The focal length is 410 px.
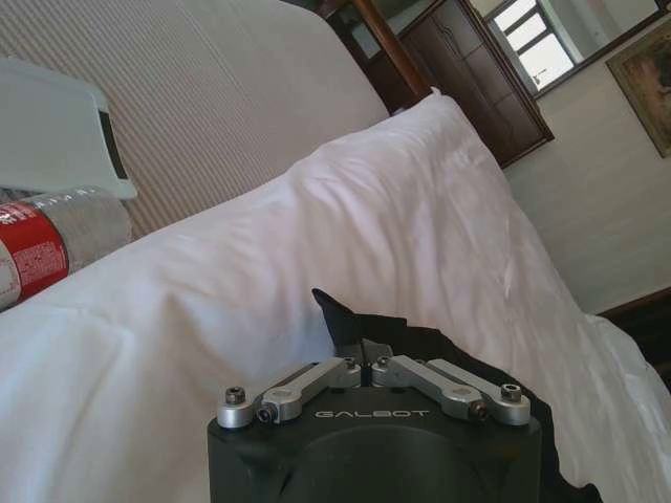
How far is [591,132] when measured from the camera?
9.818 feet

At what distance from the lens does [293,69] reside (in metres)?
0.909

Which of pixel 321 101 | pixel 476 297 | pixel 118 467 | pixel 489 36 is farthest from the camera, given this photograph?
pixel 489 36

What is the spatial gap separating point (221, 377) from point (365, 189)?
293 millimetres

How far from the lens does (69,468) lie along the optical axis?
0.132m

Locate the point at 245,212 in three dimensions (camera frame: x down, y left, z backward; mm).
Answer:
(-36, 74, -331)

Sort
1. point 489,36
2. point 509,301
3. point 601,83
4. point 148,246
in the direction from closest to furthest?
1. point 148,246
2. point 509,301
3. point 489,36
4. point 601,83

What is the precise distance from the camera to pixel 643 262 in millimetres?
3200

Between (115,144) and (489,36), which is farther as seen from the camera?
(489,36)

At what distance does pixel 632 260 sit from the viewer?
321.9 cm

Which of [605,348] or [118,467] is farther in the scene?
[605,348]

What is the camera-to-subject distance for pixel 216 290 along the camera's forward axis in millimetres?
219

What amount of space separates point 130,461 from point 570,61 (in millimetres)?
3499

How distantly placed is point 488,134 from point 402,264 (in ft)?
8.905

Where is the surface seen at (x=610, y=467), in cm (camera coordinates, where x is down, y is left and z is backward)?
(33.8, -43.7, -65.9)

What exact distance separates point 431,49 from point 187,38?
2460 mm

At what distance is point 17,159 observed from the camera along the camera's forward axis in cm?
32.7

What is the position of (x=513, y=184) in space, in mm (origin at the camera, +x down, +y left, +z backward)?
(-585, -1409, -3315)

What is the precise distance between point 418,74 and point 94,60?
122.2cm

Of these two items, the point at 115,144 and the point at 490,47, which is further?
the point at 490,47

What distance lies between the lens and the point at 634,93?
2819 mm

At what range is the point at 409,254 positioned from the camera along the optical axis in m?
0.440

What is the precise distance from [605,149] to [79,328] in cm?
360.0
